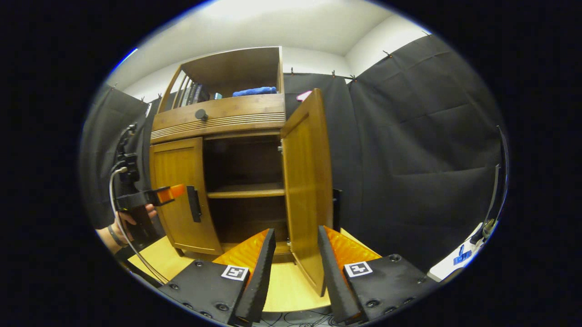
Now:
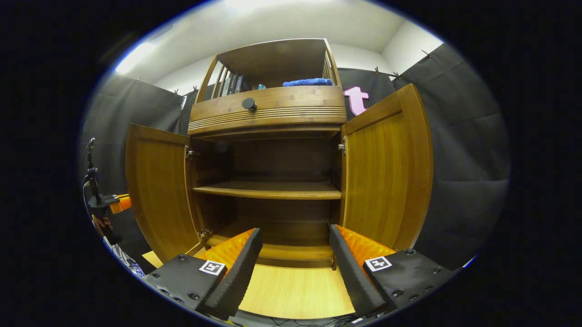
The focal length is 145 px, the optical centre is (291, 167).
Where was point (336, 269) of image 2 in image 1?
[297, 264]
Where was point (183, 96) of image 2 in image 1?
[149, 103]
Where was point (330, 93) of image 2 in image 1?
[272, 100]
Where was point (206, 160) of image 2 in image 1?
hidden
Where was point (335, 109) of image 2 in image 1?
[275, 115]
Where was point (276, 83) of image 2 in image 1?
[232, 90]
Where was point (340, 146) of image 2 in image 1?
[279, 148]
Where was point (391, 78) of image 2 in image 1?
[347, 81]
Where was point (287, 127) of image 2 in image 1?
[233, 134]
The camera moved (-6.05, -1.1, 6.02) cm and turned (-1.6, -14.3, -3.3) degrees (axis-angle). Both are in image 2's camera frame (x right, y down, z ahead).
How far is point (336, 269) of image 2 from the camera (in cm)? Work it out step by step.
In image 1: (297, 264)
Lens distortion: too large to triangulate
Depth ≈ 44.7 cm
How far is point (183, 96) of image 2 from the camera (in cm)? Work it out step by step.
In image 1: (149, 103)
Lens distortion: too large to triangulate
Depth ≈ 111.0 cm
